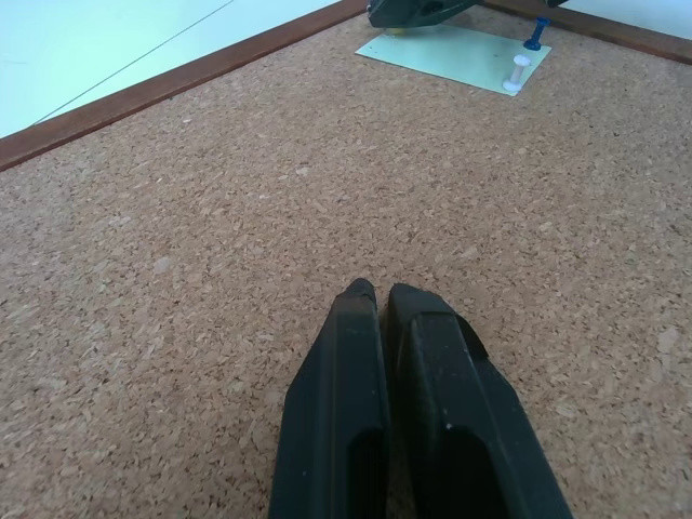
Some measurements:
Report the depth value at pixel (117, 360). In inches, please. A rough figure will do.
About 4 inches.

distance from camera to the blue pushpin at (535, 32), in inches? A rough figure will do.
About 7 inches.

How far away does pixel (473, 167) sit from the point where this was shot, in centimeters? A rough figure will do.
About 14 centimeters.

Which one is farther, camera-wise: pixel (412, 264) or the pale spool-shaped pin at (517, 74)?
The pale spool-shaped pin at (517, 74).

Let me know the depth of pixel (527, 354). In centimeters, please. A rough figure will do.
About 10 centimeters.

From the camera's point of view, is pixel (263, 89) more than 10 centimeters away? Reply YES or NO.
YES.

